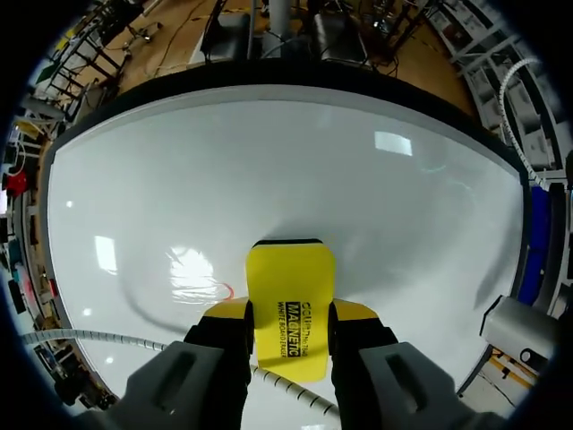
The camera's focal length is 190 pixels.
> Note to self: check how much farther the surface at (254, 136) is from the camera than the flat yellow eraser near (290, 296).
3.0 cm.
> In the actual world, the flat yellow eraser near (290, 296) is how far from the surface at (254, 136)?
10.4 cm.
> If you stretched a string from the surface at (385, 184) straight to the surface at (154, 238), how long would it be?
18.4 cm.
